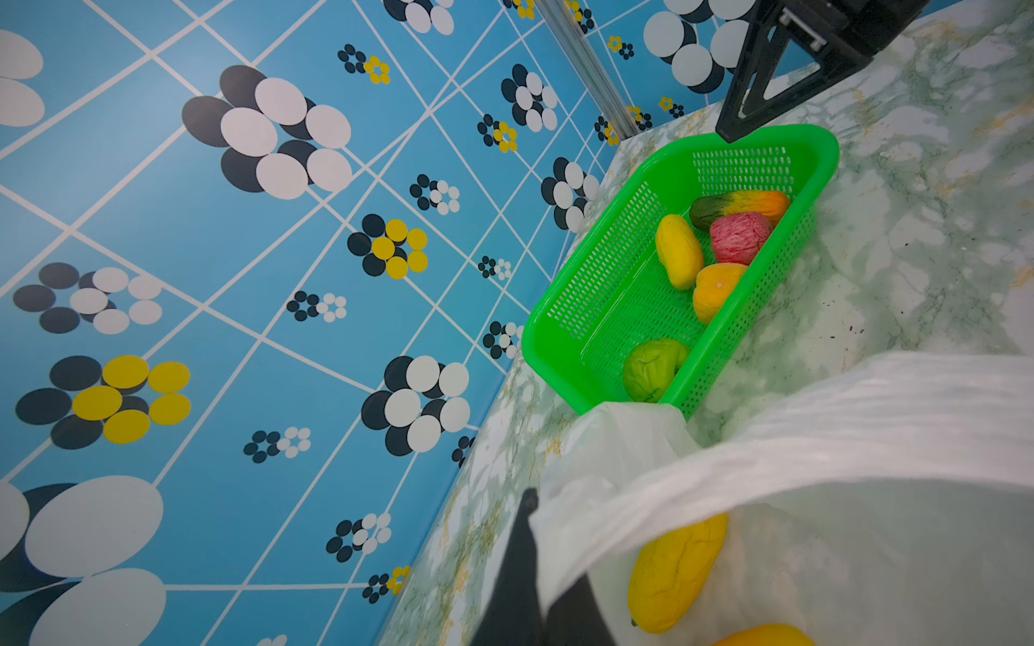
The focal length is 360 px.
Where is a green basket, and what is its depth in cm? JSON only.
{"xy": [612, 303], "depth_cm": 56.3}
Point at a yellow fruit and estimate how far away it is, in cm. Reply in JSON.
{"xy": [719, 276], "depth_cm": 38.6}
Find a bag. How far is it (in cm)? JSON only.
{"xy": [885, 539], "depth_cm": 25.6}
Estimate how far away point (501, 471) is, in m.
0.530
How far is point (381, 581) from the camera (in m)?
0.548
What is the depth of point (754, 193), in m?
0.443
